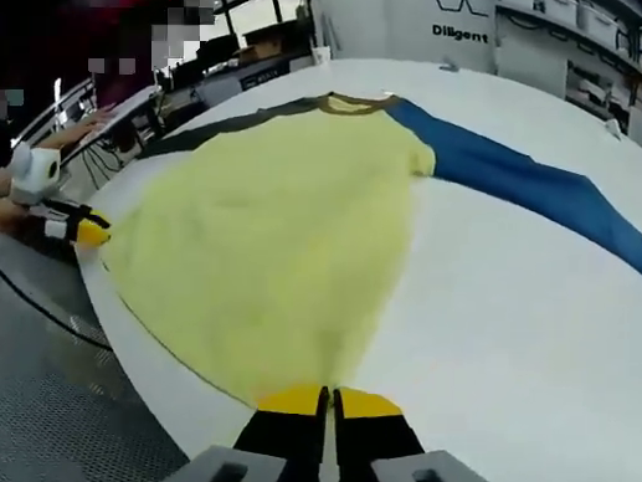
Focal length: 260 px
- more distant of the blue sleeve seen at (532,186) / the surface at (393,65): The surface at (393,65)
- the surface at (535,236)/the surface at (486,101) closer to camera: The surface at (535,236)
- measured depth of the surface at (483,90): 50.1 cm
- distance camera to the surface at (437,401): 10.5 cm
